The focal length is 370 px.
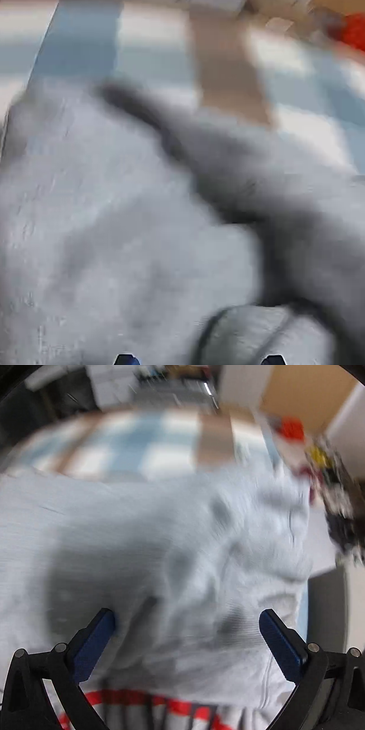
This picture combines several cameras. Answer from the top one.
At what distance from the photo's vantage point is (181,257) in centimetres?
15.5

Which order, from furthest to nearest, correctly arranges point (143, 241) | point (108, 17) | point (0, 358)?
point (108, 17) > point (143, 241) > point (0, 358)

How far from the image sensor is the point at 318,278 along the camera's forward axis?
0.149 metres

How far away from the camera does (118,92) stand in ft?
0.669

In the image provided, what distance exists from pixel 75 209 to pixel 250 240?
3.22 inches

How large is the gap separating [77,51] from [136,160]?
0.383 ft

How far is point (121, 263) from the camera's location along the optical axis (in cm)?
14.7

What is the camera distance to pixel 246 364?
4.74 inches

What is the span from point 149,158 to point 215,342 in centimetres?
9.7

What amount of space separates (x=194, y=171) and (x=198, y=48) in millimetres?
138

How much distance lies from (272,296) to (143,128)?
11.0cm

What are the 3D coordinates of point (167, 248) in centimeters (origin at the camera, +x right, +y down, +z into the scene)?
(-0.6, 2.8, 15.6)

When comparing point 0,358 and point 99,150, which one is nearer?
point 0,358

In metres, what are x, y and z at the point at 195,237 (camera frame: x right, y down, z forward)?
(0.006, 0.025, 0.163)

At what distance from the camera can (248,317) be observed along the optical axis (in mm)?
137

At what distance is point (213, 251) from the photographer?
0.160m

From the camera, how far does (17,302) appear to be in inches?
4.89

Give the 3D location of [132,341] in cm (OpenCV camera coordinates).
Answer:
(-2.0, 5.9, 12.8)

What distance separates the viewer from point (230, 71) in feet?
0.889

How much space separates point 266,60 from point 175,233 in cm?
20.2

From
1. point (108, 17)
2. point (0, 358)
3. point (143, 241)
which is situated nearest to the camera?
point (0, 358)

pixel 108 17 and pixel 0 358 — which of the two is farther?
pixel 108 17

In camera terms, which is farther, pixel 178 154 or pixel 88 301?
pixel 178 154
